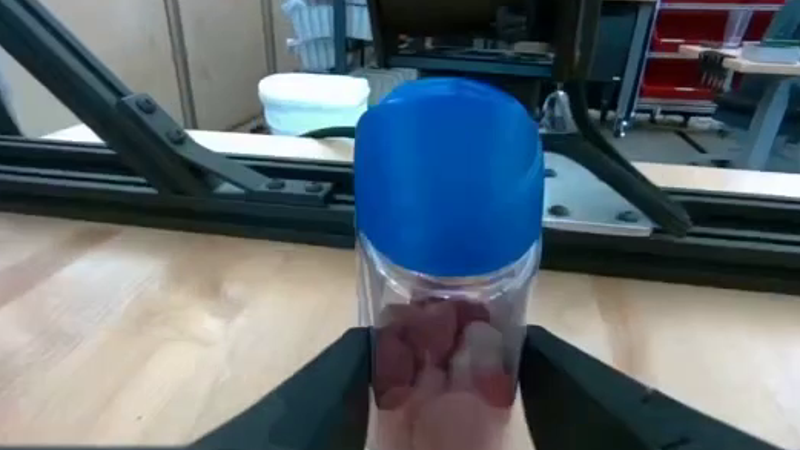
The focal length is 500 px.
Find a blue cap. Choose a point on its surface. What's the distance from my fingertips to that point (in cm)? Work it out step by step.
Where the fingertips would meet: at (442, 345), depth: about 10.9 cm
Blue cap: at (447, 148), depth: about 8.1 cm
Forward = object depth - fingertip depth = 8.1 - 10.9 = -2.8 cm
Right of the fingertips: about -0.2 cm
Down from the fingertips: about -3.7 cm
Distance = sqrt(forward^2 + right^2 + down^2) = sqrt((-2.8)^2 + (-0.2)^2 + (-3.7)^2) = 4.6 cm
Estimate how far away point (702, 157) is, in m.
2.953
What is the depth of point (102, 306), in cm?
19.4
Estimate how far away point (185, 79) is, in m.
2.616
